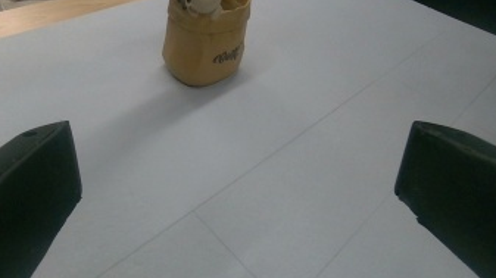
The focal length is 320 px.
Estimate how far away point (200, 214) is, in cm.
23.7
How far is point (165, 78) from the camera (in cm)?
33.4
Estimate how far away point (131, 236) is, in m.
0.220
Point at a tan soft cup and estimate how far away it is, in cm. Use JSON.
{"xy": [203, 43], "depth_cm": 29.0}
